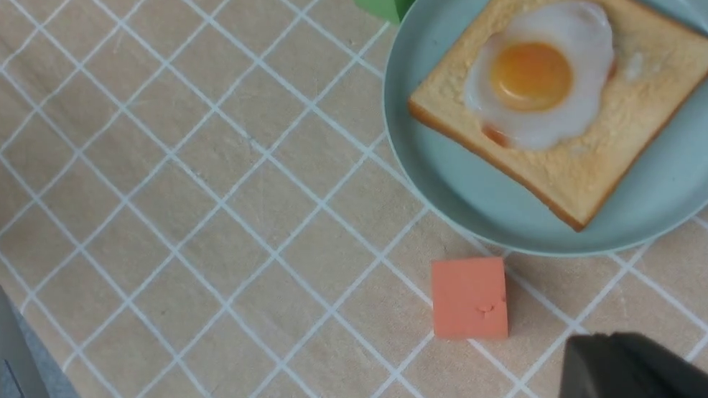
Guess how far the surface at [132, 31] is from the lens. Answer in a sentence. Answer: The surface at [132, 31] has a depth from the camera of 43.8 cm.
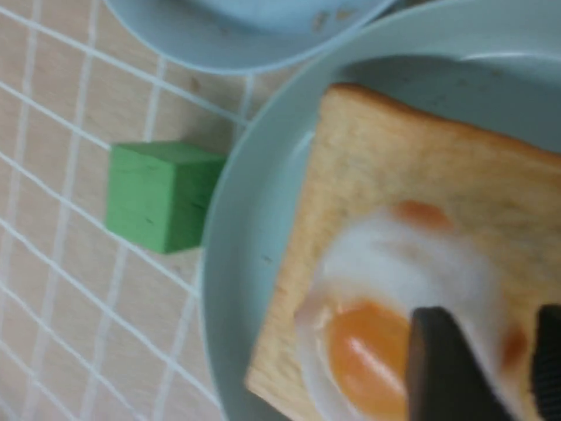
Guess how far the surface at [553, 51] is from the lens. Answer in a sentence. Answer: The surface at [553, 51] has a depth from the camera of 13.4 cm.
